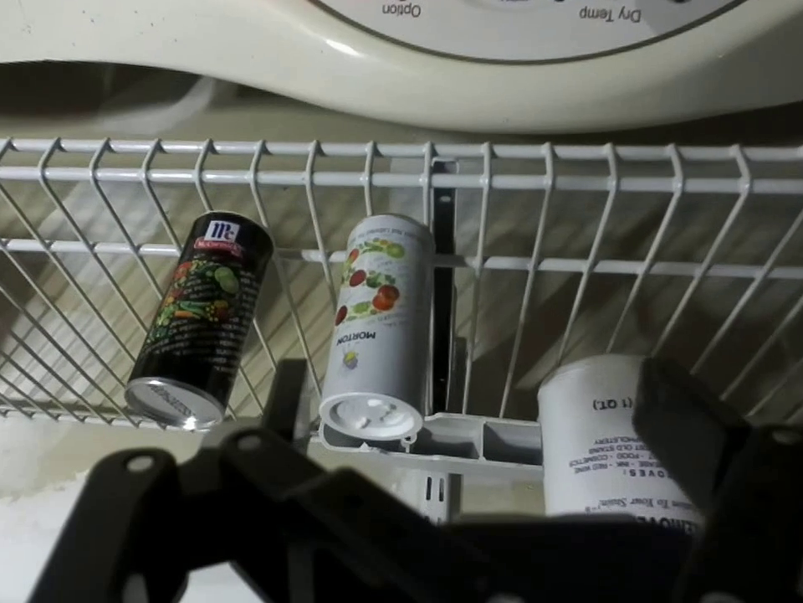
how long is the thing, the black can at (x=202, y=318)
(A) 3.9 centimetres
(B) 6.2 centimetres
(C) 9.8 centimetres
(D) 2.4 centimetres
C
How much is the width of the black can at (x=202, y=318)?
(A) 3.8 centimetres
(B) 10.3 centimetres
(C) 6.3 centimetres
A
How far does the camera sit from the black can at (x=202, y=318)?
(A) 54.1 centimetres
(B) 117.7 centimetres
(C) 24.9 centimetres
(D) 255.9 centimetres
C
